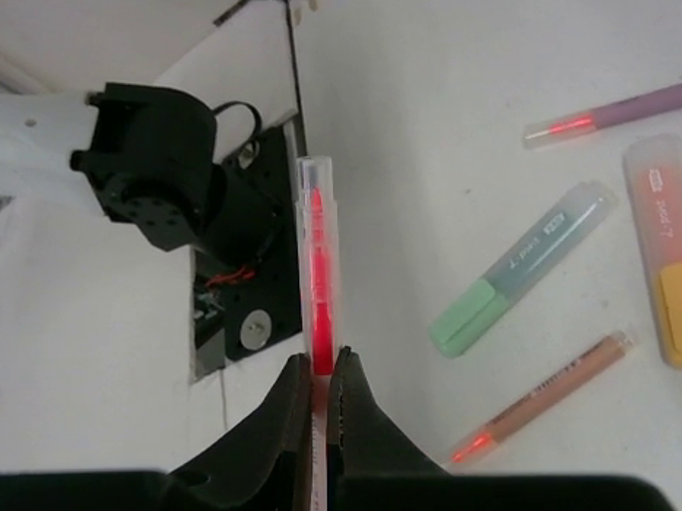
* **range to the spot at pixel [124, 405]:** 48.5 cm
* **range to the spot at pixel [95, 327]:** 56.2 cm
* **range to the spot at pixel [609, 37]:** 34.3 cm
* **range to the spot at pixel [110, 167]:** 33.8 cm
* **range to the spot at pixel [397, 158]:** 40.8 cm
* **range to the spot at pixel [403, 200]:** 38.9 cm
